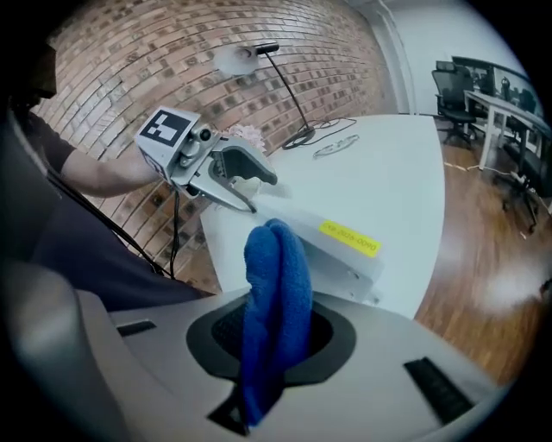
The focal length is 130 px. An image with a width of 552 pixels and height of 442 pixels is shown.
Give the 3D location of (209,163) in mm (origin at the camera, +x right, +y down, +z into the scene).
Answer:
(-90, -77, 160)

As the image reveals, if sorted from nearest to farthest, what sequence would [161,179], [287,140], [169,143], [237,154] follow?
[169,143] < [237,154] < [161,179] < [287,140]

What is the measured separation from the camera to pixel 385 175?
6.96 inches

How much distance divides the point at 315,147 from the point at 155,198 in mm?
601

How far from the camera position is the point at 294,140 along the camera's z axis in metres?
0.54

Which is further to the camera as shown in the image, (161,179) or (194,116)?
(161,179)

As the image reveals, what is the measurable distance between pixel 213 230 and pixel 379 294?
362mm

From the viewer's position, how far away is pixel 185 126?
127 mm

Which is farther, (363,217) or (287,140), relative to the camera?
(287,140)

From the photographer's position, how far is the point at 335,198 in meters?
0.20

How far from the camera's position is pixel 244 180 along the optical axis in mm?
466

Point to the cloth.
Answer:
[273,301]

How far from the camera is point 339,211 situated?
0.18 meters

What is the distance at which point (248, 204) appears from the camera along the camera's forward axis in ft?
0.55

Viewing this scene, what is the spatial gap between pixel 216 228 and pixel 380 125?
61.9 cm

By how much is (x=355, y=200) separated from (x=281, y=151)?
1.492ft

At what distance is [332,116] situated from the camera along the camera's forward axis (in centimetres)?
72.6

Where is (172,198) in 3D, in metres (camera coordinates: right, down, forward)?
(-0.390, -0.082, 0.417)
